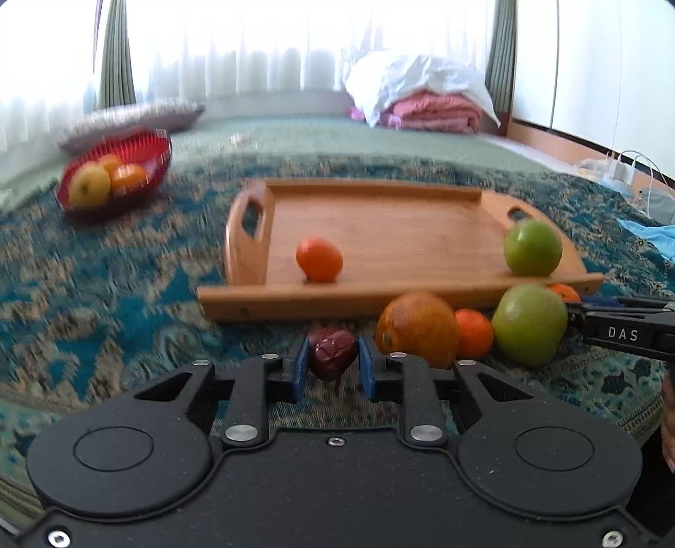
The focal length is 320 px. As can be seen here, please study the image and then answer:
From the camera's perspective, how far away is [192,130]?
3.737 feet

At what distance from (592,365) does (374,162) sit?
53.1 cm

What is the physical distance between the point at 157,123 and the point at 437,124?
4.048ft

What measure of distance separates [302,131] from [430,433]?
1141 mm

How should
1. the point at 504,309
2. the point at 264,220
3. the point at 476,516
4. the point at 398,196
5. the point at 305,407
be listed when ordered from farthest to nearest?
1. the point at 398,196
2. the point at 264,220
3. the point at 504,309
4. the point at 305,407
5. the point at 476,516

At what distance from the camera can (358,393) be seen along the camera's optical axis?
6.54 inches

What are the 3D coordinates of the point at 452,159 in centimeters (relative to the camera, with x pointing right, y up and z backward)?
(32.1, 29.2, -79.0)

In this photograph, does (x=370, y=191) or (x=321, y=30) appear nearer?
(x=370, y=191)

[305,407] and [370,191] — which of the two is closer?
[305,407]

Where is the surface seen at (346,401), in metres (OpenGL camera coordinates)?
(0.006, -0.074, -0.161)

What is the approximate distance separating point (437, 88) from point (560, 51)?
700 millimetres

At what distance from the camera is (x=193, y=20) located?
45.70 inches

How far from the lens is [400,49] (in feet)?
4.693

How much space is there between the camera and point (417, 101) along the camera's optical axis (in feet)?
4.117

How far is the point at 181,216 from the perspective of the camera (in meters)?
0.357

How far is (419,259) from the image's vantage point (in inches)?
11.30

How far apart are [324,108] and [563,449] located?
178.9 cm

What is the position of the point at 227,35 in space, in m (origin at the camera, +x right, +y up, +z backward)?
(-0.570, 1.214, -1.258)

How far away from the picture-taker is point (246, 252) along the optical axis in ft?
0.814

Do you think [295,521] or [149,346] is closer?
[295,521]

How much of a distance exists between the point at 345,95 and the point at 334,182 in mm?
1406

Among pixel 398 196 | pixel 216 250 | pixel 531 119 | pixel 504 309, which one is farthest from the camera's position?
pixel 531 119

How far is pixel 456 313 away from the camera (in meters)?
0.199
